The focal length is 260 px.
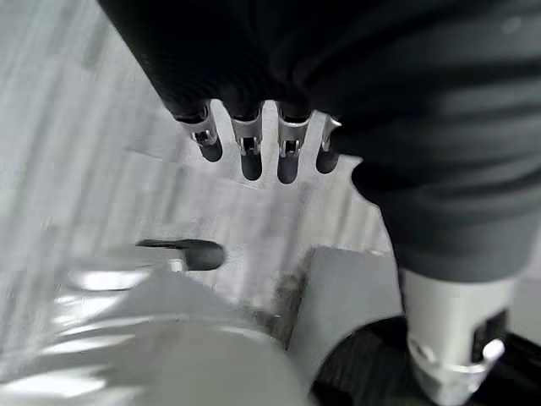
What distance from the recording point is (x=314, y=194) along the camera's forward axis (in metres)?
0.663

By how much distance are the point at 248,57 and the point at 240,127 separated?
0.225ft

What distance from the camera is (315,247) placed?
0.661 metres

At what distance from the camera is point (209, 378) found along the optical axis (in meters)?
0.141

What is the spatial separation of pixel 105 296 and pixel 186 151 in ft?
1.324

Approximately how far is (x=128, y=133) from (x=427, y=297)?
63.2 cm

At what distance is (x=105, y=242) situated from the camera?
1.807 feet

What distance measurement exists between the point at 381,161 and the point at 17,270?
723mm

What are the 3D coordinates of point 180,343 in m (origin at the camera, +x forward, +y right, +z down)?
(0.167, -0.060, 0.079)

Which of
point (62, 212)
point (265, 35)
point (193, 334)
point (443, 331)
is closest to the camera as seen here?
point (265, 35)

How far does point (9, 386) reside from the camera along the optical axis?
13.3 cm

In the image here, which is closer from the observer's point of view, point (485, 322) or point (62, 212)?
point (485, 322)

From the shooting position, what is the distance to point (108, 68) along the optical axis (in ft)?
1.790

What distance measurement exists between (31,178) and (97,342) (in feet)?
1.772

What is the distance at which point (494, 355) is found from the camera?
0.243 feet

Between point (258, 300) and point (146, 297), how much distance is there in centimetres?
43.2

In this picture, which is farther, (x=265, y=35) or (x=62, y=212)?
(x=62, y=212)

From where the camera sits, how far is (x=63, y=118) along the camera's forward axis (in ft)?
1.739

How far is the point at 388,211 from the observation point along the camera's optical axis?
0.069 m

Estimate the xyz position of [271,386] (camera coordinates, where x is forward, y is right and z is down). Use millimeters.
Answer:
(141, -2, 89)

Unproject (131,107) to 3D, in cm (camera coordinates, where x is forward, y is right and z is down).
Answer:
(55.6, -30.3, -23.7)

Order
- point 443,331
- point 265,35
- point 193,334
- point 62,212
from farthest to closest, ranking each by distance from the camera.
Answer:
1. point 62,212
2. point 193,334
3. point 443,331
4. point 265,35

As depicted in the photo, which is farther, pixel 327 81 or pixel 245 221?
pixel 245 221
